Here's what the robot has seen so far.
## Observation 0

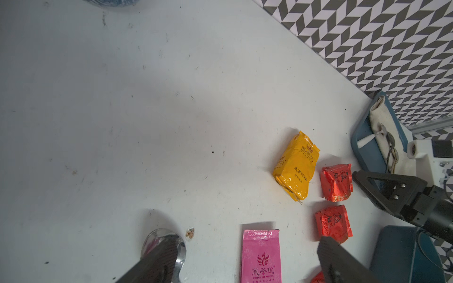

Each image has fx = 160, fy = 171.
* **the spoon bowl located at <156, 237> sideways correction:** Left: 7.4 cm.
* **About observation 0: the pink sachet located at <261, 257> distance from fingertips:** 14.7 cm.
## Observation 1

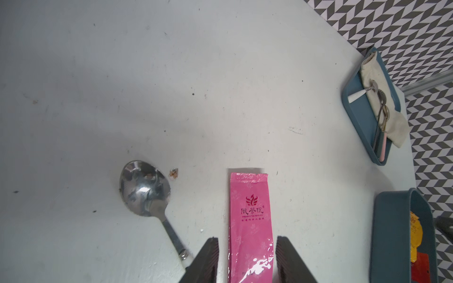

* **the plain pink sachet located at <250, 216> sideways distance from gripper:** Right: 2.3 cm.
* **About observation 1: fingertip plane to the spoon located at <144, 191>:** 5.0 cm.
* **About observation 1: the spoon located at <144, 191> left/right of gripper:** Left.
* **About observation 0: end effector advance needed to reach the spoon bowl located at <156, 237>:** 3.8 cm.
